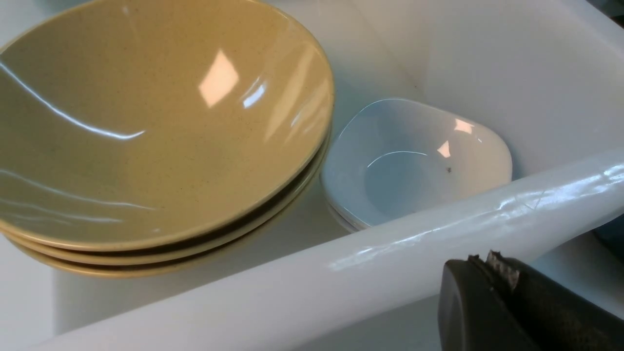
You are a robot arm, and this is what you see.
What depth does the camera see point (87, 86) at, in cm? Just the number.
32
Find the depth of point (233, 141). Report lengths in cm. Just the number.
33
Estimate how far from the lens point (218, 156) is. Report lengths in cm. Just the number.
32
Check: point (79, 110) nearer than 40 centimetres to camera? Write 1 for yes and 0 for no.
1
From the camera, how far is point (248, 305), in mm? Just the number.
148
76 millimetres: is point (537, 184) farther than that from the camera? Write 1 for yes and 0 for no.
1
